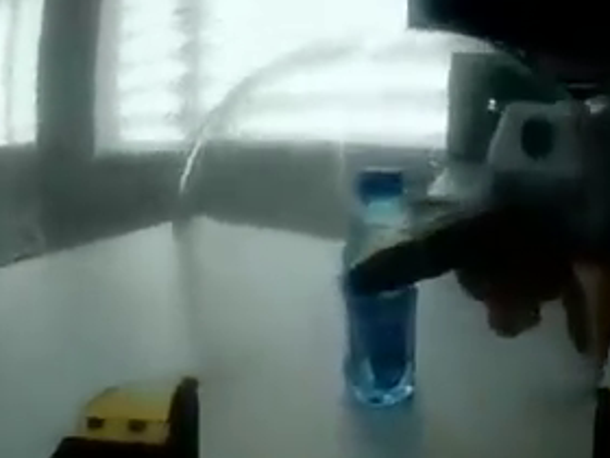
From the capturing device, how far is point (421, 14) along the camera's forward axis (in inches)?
31.26

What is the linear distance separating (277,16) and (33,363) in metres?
1.31

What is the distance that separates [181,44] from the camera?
1642mm

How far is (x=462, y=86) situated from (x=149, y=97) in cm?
129.7

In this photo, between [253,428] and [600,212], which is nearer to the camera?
[600,212]

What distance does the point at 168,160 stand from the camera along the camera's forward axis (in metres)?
1.77

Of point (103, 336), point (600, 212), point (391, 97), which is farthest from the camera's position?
point (391, 97)

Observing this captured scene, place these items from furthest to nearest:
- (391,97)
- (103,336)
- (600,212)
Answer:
(391,97) → (103,336) → (600,212)

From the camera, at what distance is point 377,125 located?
134.7 centimetres

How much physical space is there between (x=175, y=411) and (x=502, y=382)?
0.42 m

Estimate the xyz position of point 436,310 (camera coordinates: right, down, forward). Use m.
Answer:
(0.188, 0.121, 0.646)

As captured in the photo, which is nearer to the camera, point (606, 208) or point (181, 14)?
point (606, 208)

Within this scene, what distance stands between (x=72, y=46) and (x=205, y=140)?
1.04m

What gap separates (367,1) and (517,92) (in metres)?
0.60

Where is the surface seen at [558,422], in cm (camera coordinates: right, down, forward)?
(22.0, 18.2, 34.7)

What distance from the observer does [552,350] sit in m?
0.49

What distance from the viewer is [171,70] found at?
5.473 ft

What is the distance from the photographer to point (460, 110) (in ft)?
3.26

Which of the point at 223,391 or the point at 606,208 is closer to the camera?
the point at 606,208

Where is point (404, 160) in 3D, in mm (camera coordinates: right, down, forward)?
(290, -203, 1330)

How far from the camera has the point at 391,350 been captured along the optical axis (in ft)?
1.30

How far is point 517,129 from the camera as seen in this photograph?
0.28 meters

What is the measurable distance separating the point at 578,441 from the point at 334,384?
246mm
